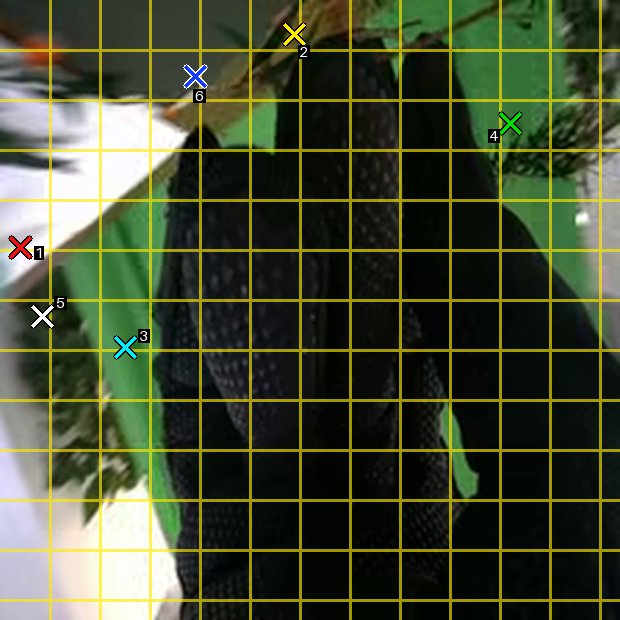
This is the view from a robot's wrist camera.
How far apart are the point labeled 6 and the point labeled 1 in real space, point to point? 20.4 cm
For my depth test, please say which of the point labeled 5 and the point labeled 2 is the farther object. the point labeled 5
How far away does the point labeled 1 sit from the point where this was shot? 29.9 cm
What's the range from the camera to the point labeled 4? 109.9 cm
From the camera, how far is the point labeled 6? 25.7 cm
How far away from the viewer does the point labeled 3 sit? 132.5 cm
